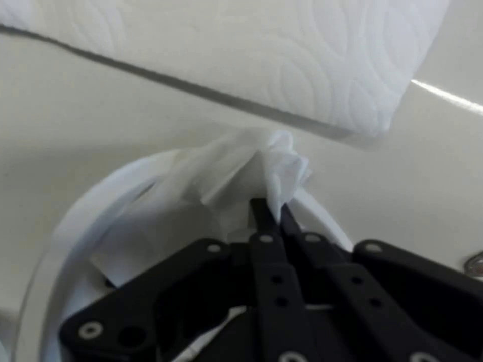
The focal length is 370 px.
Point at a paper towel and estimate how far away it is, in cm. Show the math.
Location: (244, 167)
Opposite edges: (102, 238), (300, 156)
Size in pixels = √((300 − 102)² + (238 − 156)²) = 214 px
Physical size ≈ 10.4 cm
Depth = focal length × physical size ÷ size in pixels = 370 × 10.4 ÷ 214 = 18.0 cm
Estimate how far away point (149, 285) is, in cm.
10.1
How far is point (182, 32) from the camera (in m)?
0.133
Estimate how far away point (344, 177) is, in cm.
18.3
